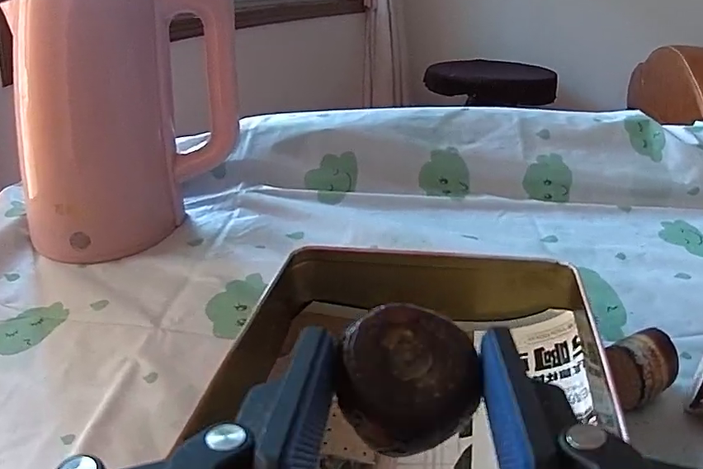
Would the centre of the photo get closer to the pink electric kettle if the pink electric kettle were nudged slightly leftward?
no
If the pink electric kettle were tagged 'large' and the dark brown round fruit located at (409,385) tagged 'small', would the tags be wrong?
no
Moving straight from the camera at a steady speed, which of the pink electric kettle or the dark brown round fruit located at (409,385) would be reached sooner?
the dark brown round fruit
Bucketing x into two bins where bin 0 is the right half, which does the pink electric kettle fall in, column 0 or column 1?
column 1
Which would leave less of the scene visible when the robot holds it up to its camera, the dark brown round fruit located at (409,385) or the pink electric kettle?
the pink electric kettle
